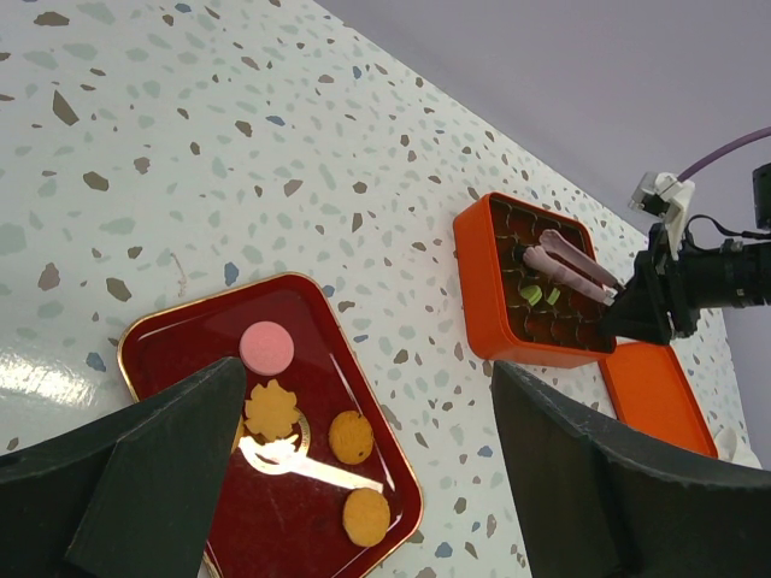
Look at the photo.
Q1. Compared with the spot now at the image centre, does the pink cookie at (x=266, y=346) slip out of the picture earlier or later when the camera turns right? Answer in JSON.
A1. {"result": "earlier"}

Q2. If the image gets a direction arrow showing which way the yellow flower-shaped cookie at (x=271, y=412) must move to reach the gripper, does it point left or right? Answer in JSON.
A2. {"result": "right"}

